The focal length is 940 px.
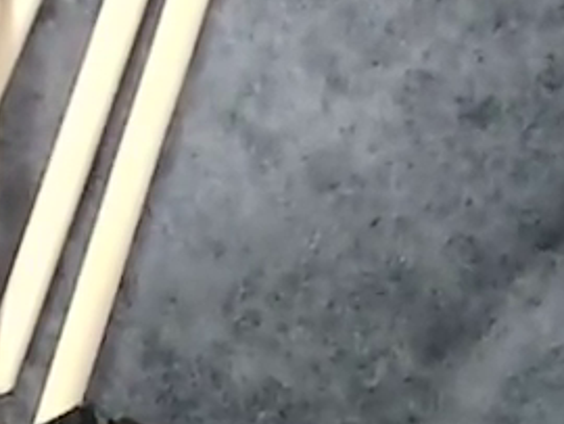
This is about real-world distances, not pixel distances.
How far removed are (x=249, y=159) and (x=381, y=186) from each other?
2.0 centimetres

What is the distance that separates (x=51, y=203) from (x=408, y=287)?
0.180ft

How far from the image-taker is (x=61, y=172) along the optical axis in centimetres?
13.2

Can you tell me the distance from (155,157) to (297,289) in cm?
2.9

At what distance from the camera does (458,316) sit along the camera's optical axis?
0.15 meters

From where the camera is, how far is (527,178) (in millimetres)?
147

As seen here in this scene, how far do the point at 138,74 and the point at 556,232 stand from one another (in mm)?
67

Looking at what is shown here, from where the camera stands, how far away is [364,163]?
14.3 cm

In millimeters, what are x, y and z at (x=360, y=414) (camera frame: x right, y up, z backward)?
(12, -31, -144)

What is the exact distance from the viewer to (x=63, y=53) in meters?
0.13

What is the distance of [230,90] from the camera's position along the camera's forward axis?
13.9 cm

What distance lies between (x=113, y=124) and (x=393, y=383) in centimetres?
5.7

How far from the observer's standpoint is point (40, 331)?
135mm

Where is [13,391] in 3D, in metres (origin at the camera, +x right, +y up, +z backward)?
(-0.040, -0.026, -0.134)

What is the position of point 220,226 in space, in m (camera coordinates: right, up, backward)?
(-0.009, -0.002, -0.139)

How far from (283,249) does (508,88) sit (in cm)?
4.1

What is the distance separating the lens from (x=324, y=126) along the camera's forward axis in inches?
5.58

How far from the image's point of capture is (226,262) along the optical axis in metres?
0.14
